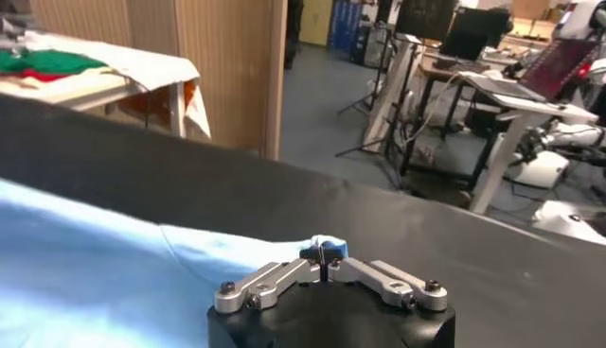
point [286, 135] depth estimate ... 2.659 metres
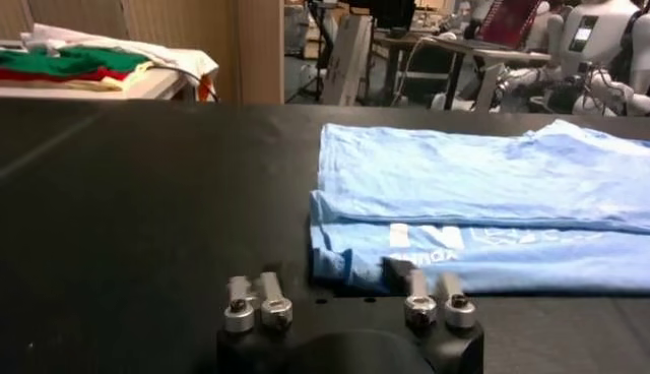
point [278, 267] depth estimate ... 0.236 metres
